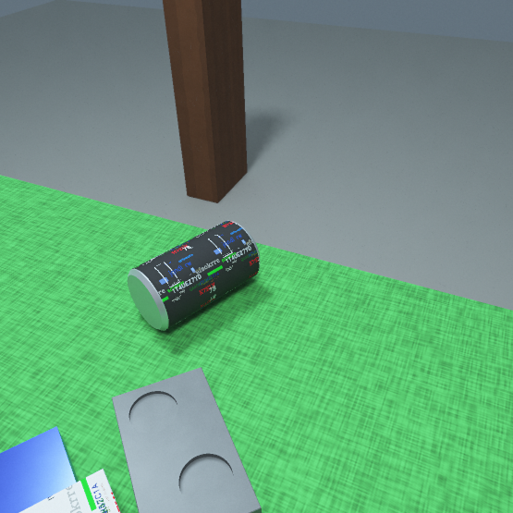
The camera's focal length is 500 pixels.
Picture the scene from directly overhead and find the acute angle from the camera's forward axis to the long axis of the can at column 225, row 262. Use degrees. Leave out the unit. 49
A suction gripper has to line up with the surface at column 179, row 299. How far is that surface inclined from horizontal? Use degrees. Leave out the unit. 69
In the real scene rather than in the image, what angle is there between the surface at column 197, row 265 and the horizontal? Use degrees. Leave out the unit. 35
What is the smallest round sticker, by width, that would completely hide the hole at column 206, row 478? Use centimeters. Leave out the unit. 4.0
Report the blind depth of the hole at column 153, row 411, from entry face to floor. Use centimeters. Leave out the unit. 0.4
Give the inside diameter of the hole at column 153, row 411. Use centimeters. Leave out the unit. 4.0
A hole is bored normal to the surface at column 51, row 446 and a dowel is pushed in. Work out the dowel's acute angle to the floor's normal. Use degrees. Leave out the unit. 0
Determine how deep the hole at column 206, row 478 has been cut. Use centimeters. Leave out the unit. 0.5
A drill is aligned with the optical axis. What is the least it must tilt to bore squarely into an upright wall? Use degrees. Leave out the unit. 39
